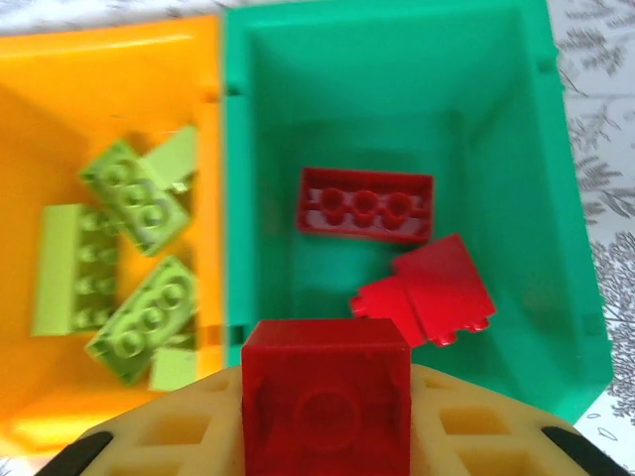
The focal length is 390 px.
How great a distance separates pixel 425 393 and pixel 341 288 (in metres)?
0.128

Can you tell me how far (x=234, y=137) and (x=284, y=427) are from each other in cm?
10.1

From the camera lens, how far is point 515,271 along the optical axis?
0.505ft

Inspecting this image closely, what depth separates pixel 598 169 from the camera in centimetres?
20.3

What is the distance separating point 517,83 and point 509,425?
12.3 cm

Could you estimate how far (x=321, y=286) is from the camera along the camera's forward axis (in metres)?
0.204

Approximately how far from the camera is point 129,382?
194mm

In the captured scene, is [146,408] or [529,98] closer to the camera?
[146,408]

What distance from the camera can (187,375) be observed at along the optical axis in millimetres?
172

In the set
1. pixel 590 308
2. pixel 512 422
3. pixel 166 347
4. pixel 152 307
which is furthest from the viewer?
pixel 152 307

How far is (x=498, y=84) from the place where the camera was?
15.4 cm

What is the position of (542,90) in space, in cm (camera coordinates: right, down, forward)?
(7.6, -5.0, 13.1)

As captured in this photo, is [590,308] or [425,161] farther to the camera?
[425,161]

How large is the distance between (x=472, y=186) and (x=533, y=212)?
0.060 meters

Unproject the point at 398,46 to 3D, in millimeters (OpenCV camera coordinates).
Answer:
(32, -79, 159)

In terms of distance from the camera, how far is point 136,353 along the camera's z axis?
7.66 inches

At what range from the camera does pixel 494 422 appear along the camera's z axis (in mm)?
70

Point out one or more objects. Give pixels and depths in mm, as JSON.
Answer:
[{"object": "green bin", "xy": [382, 59], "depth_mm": 166}, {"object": "red brick", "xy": [325, 397], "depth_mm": 72}]
